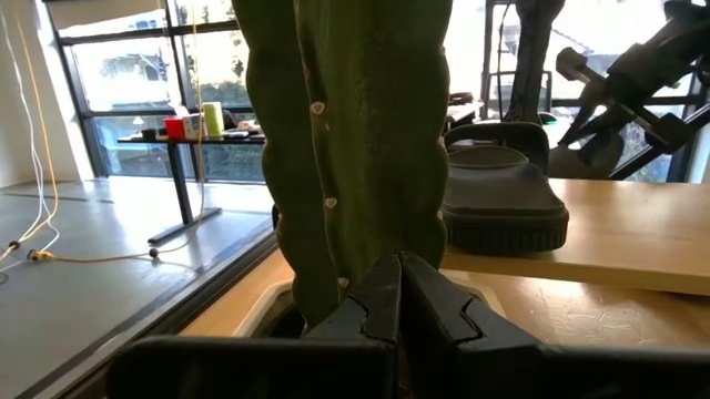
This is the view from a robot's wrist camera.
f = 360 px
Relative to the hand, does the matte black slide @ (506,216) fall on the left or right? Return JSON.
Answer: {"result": "right"}
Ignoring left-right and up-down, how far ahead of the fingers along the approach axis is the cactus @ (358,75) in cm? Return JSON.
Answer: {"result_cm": 1.1}
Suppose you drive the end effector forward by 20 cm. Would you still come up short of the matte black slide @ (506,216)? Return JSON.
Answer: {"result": false}
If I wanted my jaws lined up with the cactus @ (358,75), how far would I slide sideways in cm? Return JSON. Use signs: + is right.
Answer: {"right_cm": -1.0}
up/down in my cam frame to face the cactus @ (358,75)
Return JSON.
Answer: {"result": "up"}
